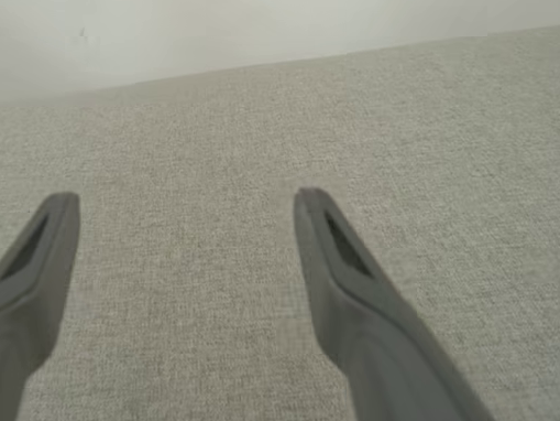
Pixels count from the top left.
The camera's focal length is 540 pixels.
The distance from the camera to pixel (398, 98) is 34 cm.
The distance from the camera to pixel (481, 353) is 19 cm.
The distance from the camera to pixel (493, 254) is 22 cm.
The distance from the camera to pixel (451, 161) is 28 cm.
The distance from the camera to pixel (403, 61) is 39 cm.
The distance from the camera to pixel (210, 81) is 38 cm.
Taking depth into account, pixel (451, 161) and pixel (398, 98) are 7 cm apart.
